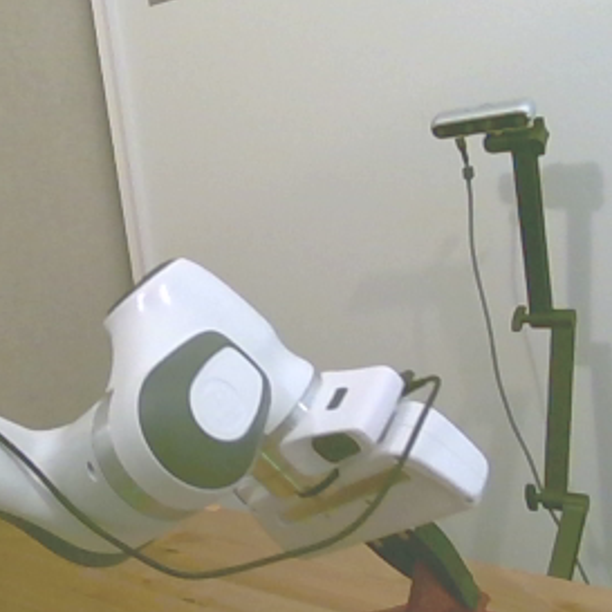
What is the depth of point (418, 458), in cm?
55.6
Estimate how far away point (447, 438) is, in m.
0.569
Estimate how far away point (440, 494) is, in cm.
57.7
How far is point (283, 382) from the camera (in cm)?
58.9
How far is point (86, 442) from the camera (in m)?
0.548
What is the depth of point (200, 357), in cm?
52.9
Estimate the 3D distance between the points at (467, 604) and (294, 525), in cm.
14.1
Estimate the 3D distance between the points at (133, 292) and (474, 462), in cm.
24.8
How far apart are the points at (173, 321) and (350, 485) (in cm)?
17.7
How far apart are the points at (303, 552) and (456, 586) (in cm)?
12.0
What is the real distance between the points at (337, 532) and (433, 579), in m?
0.080
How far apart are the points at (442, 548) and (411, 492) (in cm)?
8.4
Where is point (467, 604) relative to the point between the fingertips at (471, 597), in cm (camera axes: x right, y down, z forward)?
-0.7, 0.2, -1.1
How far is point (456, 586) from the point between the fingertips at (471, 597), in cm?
2.9
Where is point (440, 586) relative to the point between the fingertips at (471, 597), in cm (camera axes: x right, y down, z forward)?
-2.7, -1.1, -1.0
